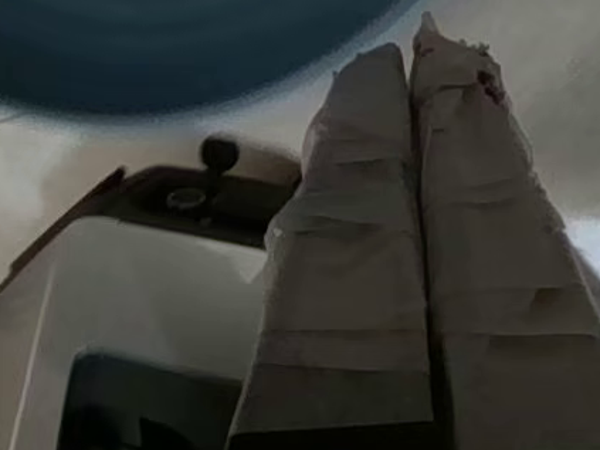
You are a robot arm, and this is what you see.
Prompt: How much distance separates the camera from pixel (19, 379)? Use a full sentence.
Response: Looking through the camera, pixel (19, 379) is about 61.4 centimeters away.

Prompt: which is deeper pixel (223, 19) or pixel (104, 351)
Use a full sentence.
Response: Ranking pixel (223, 19) and pixel (104, 351) by depth, the farther comes out as pixel (104, 351).

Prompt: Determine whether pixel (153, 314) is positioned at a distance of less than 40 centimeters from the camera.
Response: Nope

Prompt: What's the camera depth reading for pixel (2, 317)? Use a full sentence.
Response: The distance from the camera to pixel (2, 317) is 61.5 centimeters.

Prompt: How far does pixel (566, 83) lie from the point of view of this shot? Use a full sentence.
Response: Seen from the camera, pixel (566, 83) lies at a depth of 15.7 centimeters.

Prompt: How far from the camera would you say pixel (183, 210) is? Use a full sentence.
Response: In this image, the depth of pixel (183, 210) is roughly 53.2 centimeters.

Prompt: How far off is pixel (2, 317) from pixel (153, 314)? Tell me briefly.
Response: Straight-line distance, pixel (153, 314) to pixel (2, 317): 13.0 centimeters.

